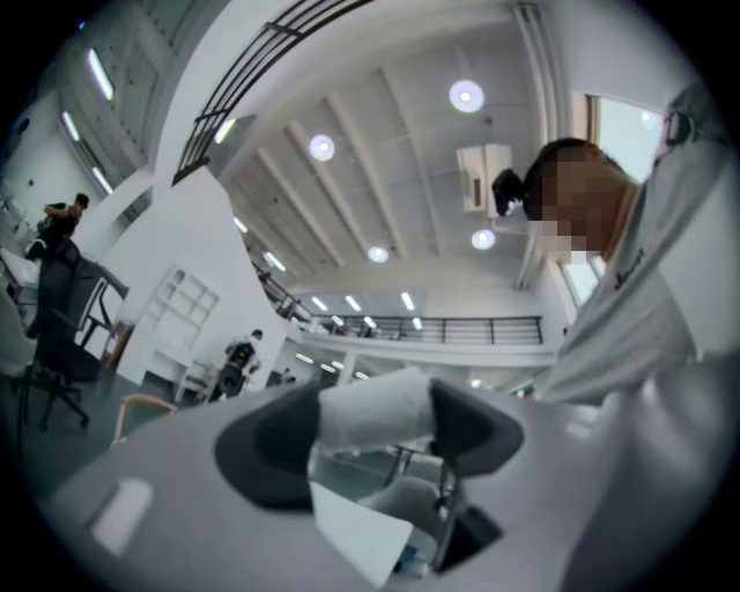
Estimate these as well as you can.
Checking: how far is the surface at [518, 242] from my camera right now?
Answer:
4.33m
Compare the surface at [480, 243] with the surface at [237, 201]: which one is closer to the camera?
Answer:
The surface at [480, 243]
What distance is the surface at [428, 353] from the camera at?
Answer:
4.10m
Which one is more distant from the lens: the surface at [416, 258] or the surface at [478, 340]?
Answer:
The surface at [416, 258]
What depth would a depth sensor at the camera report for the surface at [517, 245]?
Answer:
4.43m
